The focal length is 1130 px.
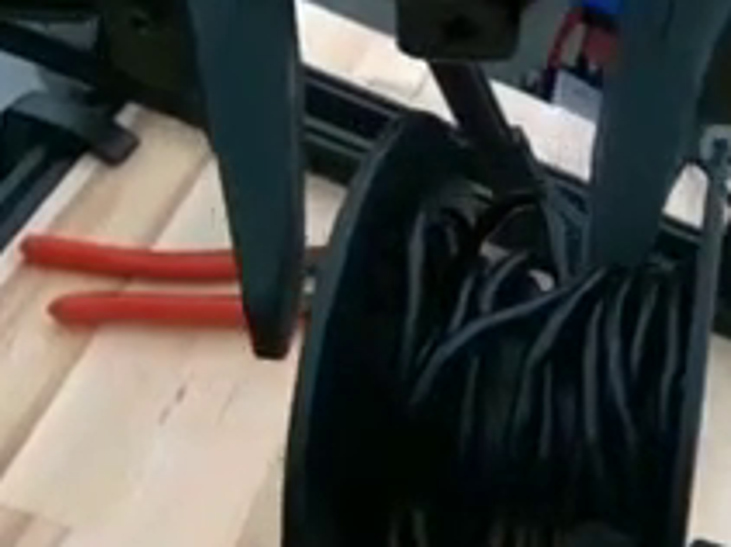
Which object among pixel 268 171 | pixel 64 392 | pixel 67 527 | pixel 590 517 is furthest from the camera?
pixel 64 392

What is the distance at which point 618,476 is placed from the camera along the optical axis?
0.379 ft

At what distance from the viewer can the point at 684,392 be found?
11.1 cm

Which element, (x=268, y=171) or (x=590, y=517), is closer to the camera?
(x=590, y=517)

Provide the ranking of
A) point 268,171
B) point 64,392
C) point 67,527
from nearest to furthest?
1. point 268,171
2. point 67,527
3. point 64,392

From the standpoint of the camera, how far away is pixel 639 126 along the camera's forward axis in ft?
0.461

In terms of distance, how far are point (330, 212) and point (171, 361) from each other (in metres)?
0.149

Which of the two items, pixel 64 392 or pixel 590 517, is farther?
pixel 64 392

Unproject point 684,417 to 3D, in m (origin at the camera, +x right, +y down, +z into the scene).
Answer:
(0.032, 0.014, 0.109)

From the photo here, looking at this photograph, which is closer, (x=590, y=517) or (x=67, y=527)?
(x=590, y=517)

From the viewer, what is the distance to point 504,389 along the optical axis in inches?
4.82

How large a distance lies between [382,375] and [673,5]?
65 millimetres

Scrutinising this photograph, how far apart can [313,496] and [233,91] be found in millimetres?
56

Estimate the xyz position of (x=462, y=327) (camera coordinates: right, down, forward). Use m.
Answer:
(0.011, 0.006, 0.127)

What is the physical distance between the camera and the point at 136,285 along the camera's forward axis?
20.73 inches

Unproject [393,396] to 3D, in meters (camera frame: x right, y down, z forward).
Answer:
(0.003, 0.014, 0.126)

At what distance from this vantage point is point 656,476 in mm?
113

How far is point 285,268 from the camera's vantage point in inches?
5.37

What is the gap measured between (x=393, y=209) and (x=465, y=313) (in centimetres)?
1.4

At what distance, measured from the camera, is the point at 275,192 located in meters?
0.139

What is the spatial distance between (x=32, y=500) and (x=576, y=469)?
34.5 centimetres

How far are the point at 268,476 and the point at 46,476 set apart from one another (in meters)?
0.083

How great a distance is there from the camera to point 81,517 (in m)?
0.424
